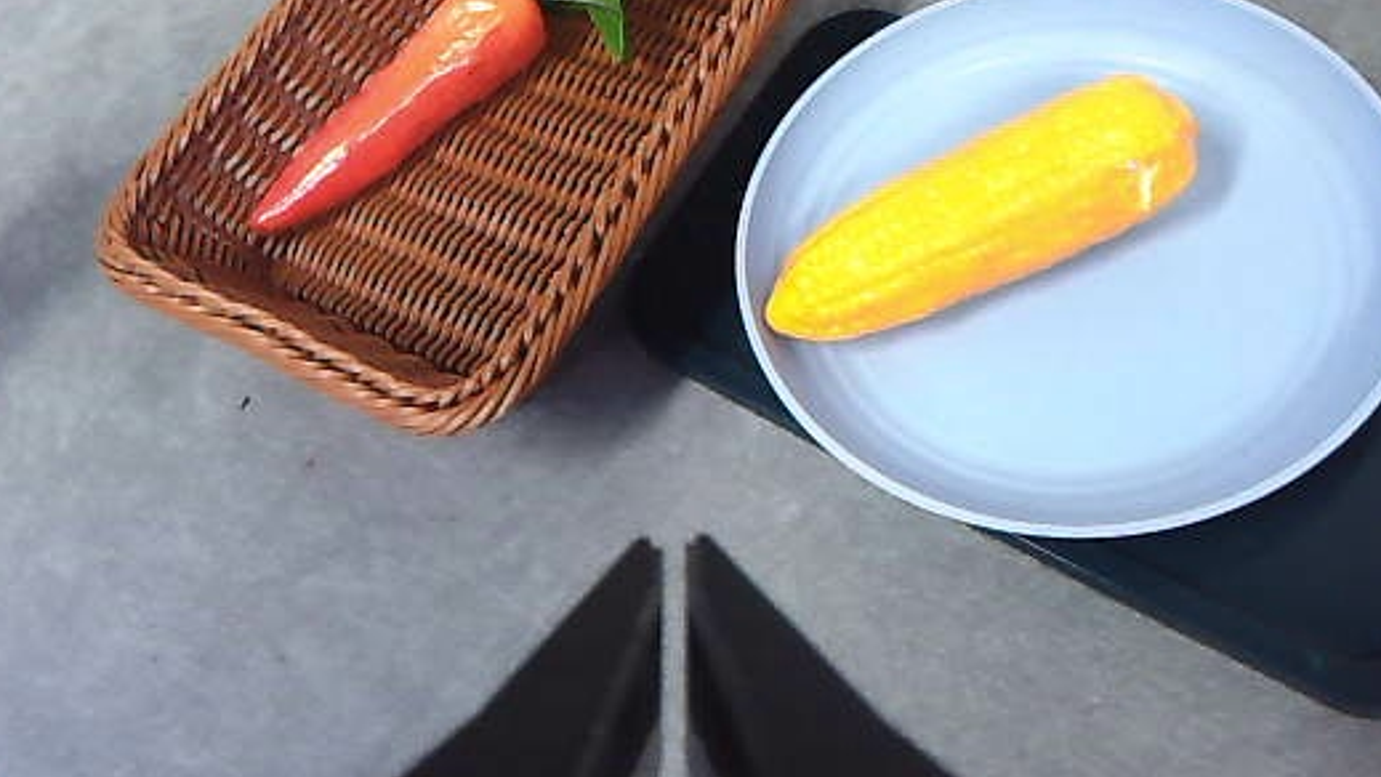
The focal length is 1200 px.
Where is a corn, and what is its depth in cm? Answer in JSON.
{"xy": [983, 208], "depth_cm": 35.4}
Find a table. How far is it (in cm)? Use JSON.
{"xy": [115, 530], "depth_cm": 44.1}
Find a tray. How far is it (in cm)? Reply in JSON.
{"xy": [1363, 581], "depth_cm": 31.7}
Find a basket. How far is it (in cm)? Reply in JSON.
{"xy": [331, 302], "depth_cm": 45.5}
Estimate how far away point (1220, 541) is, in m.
0.332
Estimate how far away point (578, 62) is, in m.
0.483
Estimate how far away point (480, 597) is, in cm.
38.6
